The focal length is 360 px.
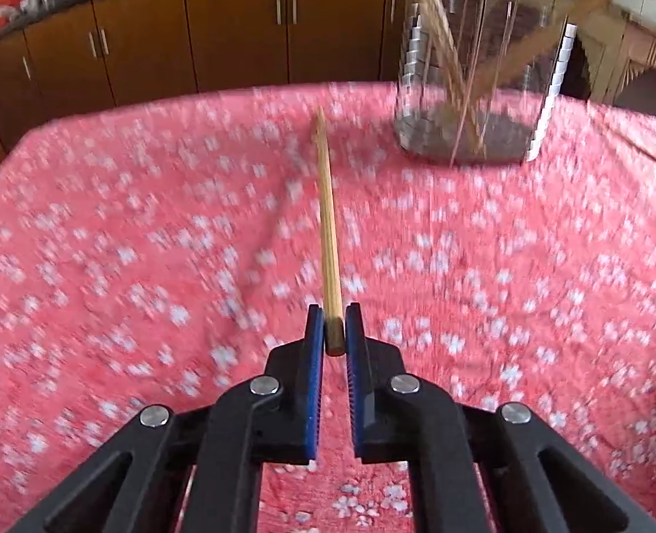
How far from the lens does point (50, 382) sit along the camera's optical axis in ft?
0.462

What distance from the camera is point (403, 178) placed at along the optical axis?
0.250 metres

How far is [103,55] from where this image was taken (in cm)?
99.3

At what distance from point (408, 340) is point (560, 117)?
0.369 m

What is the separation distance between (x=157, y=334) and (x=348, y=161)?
18.2cm

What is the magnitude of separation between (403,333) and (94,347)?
0.161m

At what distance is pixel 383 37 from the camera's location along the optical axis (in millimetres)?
1161

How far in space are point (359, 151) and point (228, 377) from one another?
19.7 cm

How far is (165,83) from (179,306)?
133.9 centimetres

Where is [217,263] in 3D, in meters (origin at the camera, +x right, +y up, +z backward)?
(-0.063, 0.001, -0.198)

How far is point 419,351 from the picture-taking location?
166 mm

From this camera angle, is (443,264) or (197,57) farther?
(197,57)

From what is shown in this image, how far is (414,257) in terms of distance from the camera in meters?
0.203

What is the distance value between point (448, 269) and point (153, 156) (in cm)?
24.6

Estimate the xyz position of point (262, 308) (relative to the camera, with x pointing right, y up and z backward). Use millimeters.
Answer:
(-33, -22, -180)

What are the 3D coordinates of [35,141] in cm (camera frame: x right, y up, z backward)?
(-33.8, 12.9, -28.9)

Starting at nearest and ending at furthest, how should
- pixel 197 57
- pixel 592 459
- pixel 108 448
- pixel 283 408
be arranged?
pixel 108 448 < pixel 283 408 < pixel 592 459 < pixel 197 57

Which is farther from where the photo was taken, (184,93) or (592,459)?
(184,93)

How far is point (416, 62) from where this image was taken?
22.8 centimetres

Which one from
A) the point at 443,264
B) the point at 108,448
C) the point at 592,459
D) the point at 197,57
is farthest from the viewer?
the point at 197,57

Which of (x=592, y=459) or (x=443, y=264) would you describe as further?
(x=443, y=264)

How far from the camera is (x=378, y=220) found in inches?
8.74

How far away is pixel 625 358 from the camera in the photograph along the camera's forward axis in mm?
152
